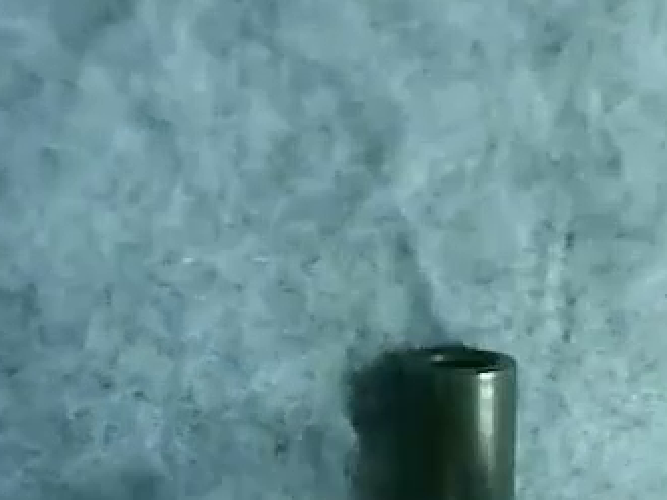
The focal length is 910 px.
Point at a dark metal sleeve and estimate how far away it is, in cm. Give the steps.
Location: (456, 462)
Endpoints: (398, 468), (513, 470)
Size in the image = sqrt((513 - 398)^2 + (470 - 468)^2) = 115 px
Physical size ≈ 1.7 cm
Depth = focal length * physical size / size in the image = 910 * 1.7 / 115 = 13.5 cm
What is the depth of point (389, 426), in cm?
14.3
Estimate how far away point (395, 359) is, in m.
0.142
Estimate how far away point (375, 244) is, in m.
0.137
